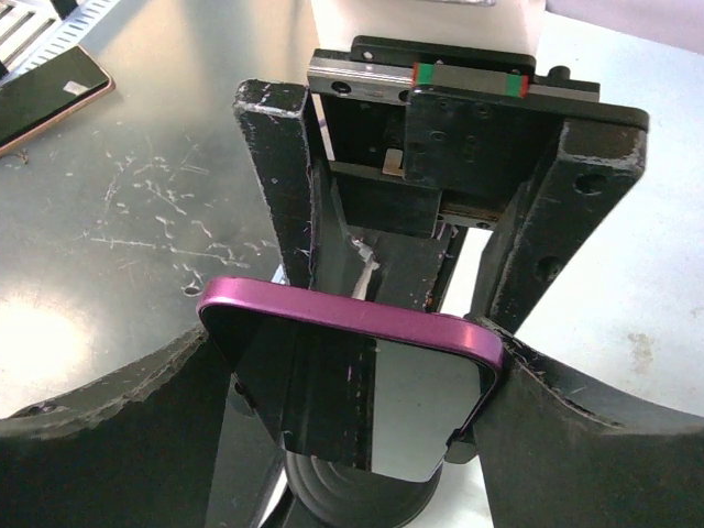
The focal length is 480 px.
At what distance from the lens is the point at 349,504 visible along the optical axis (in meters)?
0.33

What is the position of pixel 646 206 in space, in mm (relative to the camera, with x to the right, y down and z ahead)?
(283, -56, 454)

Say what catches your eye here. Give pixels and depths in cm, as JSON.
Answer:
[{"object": "dark screen", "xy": [352, 397], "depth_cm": 12.7}, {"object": "gold-edged phone", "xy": [22, 105], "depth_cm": 47.5}]

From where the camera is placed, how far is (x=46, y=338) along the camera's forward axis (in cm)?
37.7

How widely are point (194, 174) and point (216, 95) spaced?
0.11 metres

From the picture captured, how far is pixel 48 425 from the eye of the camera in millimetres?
65

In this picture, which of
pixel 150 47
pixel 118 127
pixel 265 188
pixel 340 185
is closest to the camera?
pixel 265 188

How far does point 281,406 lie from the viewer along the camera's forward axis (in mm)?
144

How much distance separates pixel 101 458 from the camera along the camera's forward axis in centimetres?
6.9

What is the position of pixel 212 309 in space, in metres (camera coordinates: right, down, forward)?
(-0.031, 0.010, 0.105)

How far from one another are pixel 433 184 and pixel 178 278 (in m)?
0.30

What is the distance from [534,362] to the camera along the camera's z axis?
10.0 cm

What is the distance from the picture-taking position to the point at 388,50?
13.3 centimetres

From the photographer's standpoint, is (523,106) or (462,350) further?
(523,106)

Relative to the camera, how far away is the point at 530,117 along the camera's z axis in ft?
0.40

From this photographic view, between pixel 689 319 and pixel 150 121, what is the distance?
0.54 metres

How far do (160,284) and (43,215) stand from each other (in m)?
0.14

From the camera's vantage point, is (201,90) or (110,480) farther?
(201,90)
